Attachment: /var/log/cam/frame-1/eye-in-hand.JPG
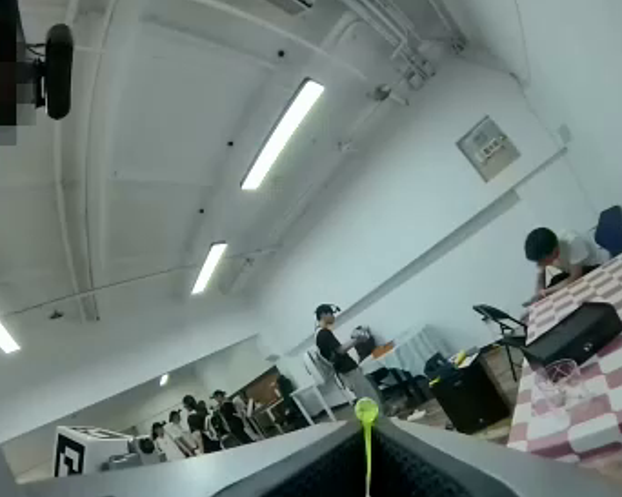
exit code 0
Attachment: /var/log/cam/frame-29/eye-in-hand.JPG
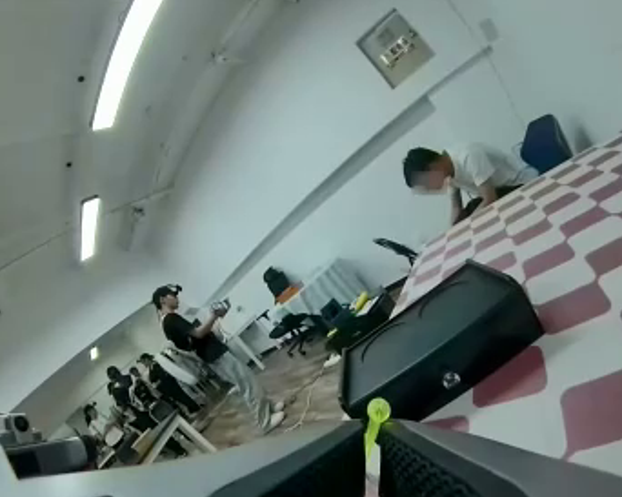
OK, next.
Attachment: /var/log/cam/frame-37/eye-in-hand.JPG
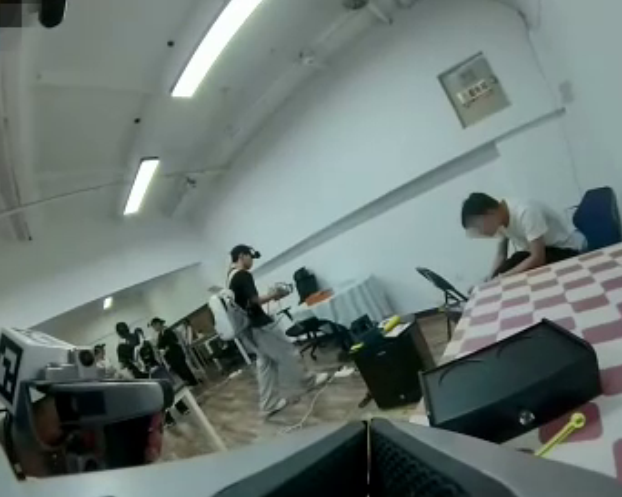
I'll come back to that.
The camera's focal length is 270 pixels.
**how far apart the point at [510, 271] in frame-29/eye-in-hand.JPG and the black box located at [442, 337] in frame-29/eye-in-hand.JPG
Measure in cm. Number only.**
23

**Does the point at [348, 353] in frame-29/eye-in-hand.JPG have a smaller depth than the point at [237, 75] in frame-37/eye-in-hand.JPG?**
yes

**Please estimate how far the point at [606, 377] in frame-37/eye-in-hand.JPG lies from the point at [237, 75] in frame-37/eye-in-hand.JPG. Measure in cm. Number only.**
349

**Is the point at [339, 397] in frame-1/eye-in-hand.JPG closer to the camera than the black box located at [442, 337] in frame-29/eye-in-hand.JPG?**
no

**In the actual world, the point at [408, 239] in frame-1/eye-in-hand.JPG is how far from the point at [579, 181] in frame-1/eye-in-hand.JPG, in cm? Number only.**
196

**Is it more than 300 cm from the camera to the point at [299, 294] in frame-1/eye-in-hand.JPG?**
yes

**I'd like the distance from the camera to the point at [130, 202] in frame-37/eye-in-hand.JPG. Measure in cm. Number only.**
332

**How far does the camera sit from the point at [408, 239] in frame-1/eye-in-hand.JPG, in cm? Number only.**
318

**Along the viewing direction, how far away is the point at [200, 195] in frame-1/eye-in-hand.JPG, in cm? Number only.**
336

